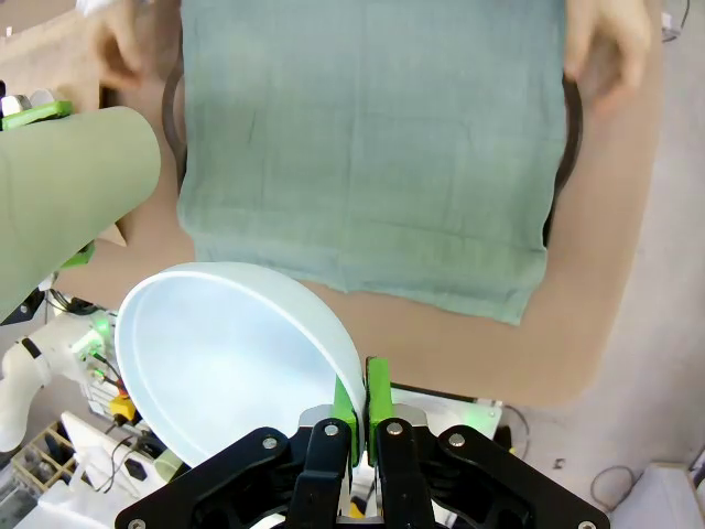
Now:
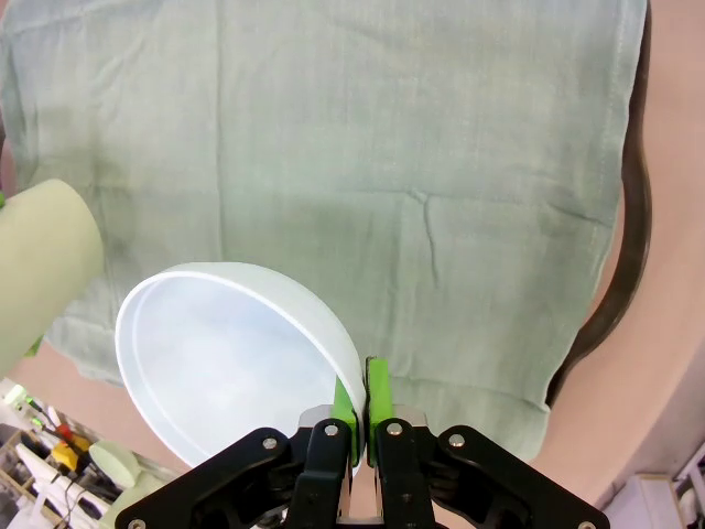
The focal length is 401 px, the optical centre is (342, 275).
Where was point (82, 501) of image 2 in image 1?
[128, 462]
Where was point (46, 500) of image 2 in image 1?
[84, 474]
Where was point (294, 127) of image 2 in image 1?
[413, 70]
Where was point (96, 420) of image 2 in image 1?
hidden
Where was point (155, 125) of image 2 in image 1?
[322, 67]
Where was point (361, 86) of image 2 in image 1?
[449, 50]
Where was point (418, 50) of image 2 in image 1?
[476, 34]
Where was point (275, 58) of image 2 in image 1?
[403, 35]
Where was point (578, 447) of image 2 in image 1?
[589, 277]
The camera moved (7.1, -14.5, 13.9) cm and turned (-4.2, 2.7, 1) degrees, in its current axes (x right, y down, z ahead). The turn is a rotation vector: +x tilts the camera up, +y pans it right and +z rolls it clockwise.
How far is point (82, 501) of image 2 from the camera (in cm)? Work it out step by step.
Same point in image 1: (128, 462)
Lens distortion: too large to triangulate
Depth by eye ≈ 79.5 cm
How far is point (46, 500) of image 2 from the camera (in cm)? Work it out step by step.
Same point in image 1: (84, 474)
Lens distortion: too large to triangulate
Depth by eye ≈ 90.3 cm
